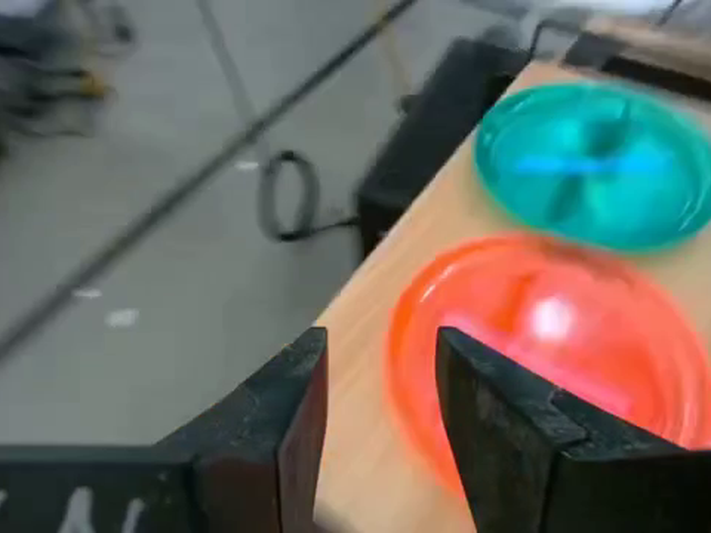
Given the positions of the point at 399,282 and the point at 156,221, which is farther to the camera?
the point at 156,221

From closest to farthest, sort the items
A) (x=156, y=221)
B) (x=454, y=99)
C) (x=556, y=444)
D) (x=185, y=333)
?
(x=556, y=444) < (x=454, y=99) < (x=185, y=333) < (x=156, y=221)

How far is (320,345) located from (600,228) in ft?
0.841

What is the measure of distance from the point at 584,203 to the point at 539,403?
0.271m

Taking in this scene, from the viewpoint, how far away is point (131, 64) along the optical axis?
2.249 metres

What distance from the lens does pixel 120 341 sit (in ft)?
4.552

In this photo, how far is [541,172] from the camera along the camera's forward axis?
31.8 centimetres

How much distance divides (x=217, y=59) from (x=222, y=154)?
670 millimetres

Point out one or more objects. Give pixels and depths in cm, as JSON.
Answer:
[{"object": "pink plate", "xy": [565, 356], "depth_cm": 25.5}]

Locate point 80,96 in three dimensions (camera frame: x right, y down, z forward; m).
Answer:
(-1.246, -0.769, 2.134)

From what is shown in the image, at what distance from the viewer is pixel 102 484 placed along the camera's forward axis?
3.4 cm

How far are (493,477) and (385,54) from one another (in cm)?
225.8

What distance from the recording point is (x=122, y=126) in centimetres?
197.3

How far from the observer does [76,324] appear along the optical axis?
1432 millimetres

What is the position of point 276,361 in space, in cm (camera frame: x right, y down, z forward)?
(-1.4, 1.7, 8.6)

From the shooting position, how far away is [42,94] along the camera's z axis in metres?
2.169

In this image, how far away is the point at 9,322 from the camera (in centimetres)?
145.8

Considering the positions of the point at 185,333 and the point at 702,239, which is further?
the point at 185,333
